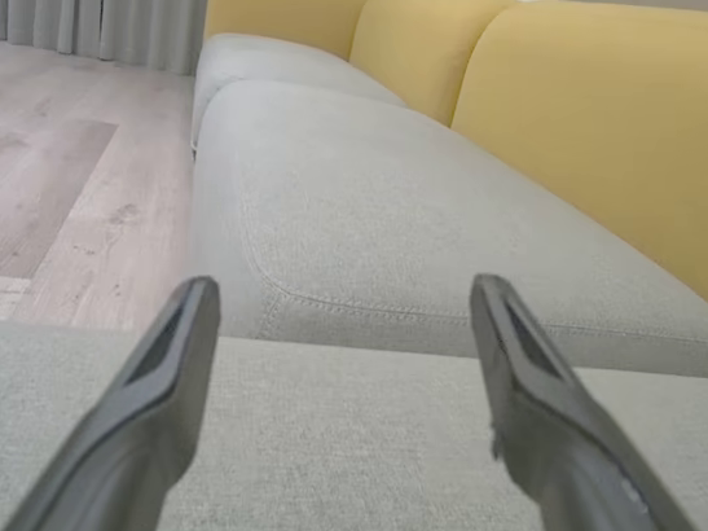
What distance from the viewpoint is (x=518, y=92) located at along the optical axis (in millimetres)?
1317

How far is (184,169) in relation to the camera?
1872mm

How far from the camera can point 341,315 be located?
20.75 inches

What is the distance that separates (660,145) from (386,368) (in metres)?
0.700

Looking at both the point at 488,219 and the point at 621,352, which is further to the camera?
the point at 488,219

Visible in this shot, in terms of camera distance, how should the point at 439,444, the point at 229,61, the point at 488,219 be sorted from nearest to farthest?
the point at 439,444 → the point at 488,219 → the point at 229,61

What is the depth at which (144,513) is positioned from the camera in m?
0.070

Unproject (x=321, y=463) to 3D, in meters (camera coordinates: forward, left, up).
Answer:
(0.272, 0.014, -0.084)

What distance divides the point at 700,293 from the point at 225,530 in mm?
741

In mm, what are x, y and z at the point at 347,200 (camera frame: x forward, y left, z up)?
(696, 8, 72)

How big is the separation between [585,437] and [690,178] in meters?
0.883

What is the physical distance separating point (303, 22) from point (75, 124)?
1.067 m

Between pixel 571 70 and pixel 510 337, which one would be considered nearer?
pixel 510 337

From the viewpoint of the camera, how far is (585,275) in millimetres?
660

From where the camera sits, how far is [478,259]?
0.625 metres

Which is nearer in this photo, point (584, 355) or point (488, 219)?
point (584, 355)

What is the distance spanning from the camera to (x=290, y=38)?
262.8 cm

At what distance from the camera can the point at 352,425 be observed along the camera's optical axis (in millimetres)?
306

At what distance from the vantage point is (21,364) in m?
0.304

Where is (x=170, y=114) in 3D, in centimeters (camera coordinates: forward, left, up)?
(246.8, 72.7, 59.6)

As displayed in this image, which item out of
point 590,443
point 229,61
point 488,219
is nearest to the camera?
point 590,443

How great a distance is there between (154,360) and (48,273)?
115.8 cm

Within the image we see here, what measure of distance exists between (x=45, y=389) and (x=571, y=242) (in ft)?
1.976
